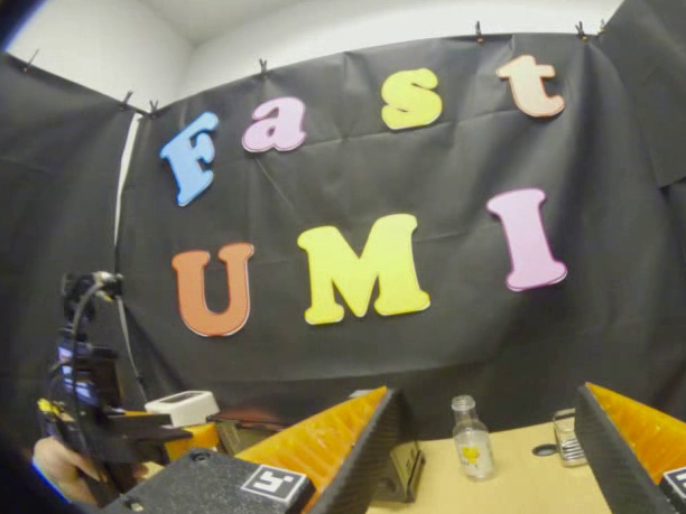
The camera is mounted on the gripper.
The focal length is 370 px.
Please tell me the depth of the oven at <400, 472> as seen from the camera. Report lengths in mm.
505
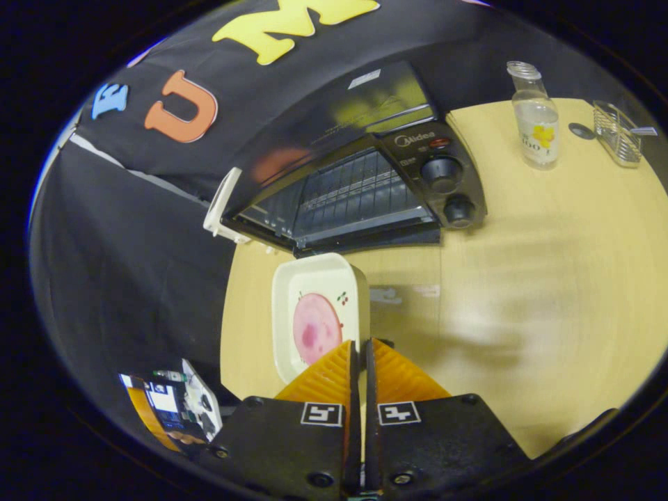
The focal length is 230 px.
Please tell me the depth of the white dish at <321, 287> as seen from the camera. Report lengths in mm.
202
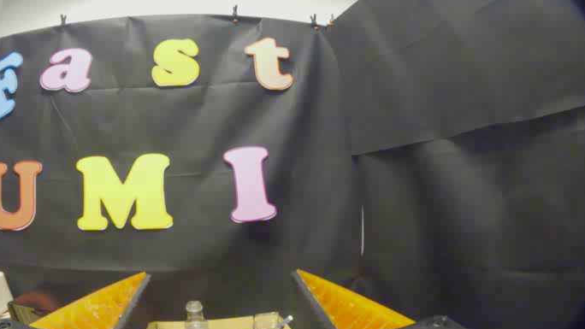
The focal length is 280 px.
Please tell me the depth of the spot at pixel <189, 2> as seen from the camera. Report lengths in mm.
1218
